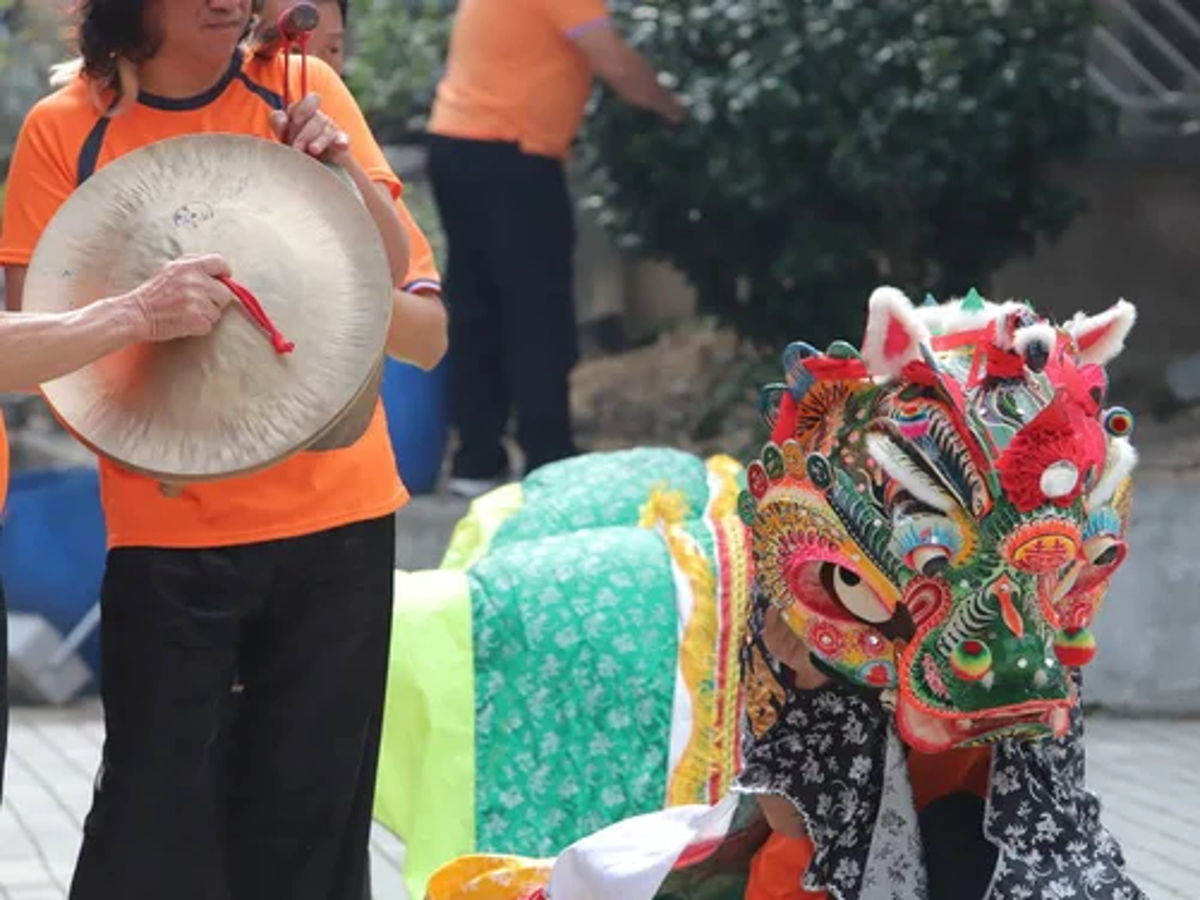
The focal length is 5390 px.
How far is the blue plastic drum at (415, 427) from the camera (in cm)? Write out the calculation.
Endpoints: (412, 365), (420, 495)
Actual span ≈ 37.7 cm
Apparent span = √((420 − 412)² + (495 − 365)²) = 130 px
Depth = focal length × actual span ÷ apparent span = 5390 × 37.7 ÷ 130 = 1563.1 cm
